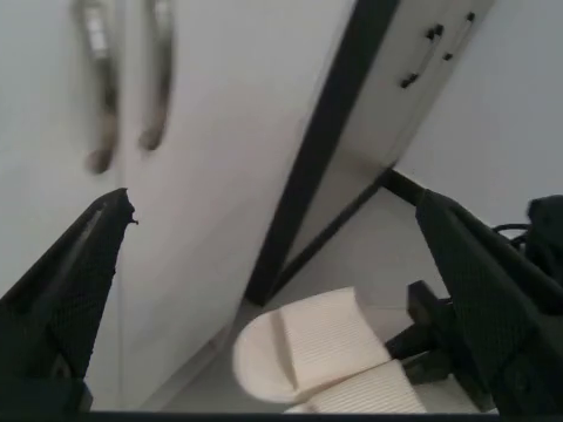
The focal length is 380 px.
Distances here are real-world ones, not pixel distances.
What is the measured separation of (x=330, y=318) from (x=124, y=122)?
27.6 cm

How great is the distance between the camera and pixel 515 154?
103.6 cm

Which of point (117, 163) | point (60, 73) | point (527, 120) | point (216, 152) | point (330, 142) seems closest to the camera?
point (60, 73)

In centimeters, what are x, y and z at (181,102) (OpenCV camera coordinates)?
(-6.4, -6.9, 23.8)

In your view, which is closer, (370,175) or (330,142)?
(330,142)

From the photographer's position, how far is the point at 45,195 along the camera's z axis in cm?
17.7

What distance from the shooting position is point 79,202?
0.649ft

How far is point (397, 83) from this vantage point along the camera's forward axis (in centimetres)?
68.7

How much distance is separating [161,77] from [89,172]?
0.067 meters

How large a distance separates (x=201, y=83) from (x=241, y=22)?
55 mm

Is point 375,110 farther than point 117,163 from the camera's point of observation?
Yes

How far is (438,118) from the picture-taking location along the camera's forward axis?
3.624 ft

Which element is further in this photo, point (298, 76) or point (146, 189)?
point (298, 76)

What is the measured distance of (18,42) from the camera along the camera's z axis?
141 millimetres

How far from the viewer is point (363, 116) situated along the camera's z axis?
2.066 feet

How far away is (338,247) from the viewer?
108.2 cm

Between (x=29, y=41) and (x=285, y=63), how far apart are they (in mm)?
231

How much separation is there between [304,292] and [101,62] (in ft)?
2.723

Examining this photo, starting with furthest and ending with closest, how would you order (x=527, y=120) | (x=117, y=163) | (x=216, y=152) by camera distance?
(x=527, y=120), (x=216, y=152), (x=117, y=163)

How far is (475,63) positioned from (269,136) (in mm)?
843

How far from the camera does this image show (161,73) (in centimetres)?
21.2

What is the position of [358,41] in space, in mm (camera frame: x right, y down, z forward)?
(92, -207, 479)

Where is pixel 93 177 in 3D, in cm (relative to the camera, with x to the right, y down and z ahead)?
(-10.2, -1.8, 20.0)
